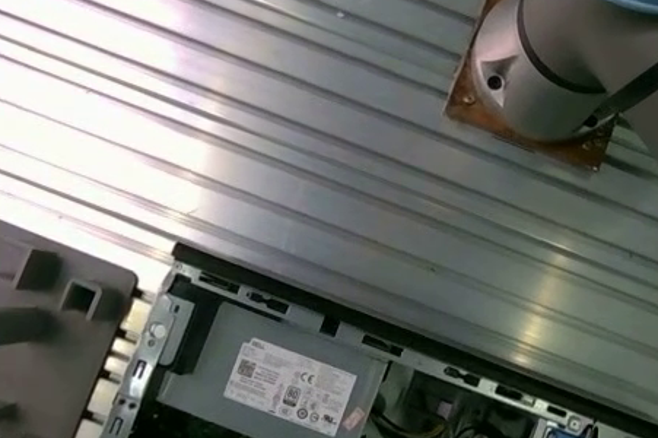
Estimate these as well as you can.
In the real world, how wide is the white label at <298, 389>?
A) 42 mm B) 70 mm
A)
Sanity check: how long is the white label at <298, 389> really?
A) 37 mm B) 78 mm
B)
